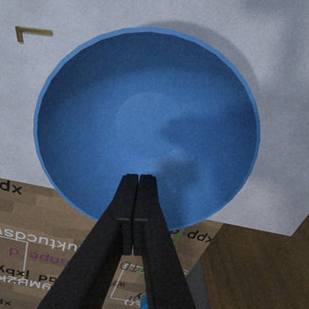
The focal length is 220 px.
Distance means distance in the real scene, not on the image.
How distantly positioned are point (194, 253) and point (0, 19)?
15.01 inches

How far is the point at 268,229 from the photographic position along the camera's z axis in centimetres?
32.5

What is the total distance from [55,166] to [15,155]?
0.319 ft

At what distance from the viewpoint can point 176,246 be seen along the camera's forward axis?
34.5 cm

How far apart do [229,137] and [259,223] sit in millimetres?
178

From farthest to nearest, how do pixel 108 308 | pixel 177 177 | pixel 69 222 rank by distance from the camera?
pixel 108 308
pixel 69 222
pixel 177 177

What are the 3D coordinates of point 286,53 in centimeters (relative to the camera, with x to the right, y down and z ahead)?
(13.0, -9.9, 21.1)

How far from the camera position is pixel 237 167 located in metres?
0.21

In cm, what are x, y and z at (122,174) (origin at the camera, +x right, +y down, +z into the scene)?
(-3.8, 2.3, 25.9)

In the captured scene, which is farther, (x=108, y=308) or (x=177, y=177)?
(x=108, y=308)

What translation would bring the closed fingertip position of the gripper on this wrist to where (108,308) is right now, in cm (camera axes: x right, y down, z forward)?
(-8.0, 27.8, 28.5)

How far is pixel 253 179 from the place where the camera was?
28.2 centimetres

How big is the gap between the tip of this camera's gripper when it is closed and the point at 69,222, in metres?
0.22

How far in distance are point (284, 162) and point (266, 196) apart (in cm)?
5.5

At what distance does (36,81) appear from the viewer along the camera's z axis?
22.6cm

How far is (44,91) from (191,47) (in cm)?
11.3

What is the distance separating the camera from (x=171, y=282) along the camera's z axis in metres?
0.08

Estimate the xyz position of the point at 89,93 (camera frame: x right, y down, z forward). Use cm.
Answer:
(-6.1, -5.8, 20.7)

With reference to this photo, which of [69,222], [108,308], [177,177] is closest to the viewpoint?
[177,177]

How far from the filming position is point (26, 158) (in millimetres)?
269

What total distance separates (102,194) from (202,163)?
0.12 m

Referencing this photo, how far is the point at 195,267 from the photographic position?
1.34 metres

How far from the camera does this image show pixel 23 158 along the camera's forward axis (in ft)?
0.88

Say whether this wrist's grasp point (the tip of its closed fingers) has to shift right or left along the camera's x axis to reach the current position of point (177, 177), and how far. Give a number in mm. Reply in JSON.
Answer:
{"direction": "right", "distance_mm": 37}

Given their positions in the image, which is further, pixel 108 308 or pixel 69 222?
pixel 108 308
